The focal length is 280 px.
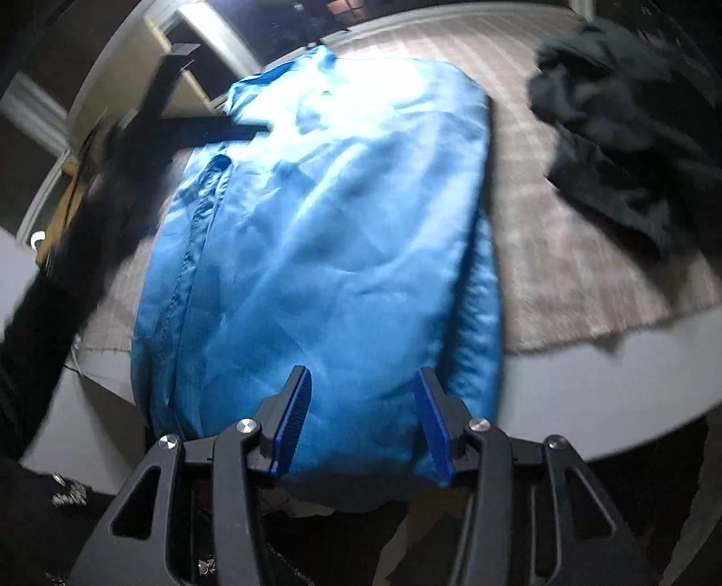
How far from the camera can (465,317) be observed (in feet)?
0.49

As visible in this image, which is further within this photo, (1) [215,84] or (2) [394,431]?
(1) [215,84]

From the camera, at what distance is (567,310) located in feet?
0.45

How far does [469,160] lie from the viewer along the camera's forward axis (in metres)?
0.18

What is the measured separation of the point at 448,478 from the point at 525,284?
0.14 meters

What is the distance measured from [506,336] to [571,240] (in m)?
0.09

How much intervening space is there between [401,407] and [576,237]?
0.540ft

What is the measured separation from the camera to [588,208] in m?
0.15

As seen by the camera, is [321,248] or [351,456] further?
[321,248]

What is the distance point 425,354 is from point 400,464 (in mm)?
63

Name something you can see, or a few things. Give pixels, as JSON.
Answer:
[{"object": "white table", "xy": [608, 397]}]

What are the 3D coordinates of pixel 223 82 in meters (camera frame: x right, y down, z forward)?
(-0.381, -0.610, 0.514)

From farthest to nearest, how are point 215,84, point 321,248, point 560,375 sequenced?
1. point 215,84
2. point 321,248
3. point 560,375

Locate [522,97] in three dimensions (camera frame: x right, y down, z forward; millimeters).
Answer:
(180, -228, 205)

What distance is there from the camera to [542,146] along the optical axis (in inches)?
7.04

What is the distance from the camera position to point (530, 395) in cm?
13.2

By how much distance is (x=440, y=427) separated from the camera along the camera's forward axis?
0.255 ft

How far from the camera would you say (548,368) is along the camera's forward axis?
0.13m
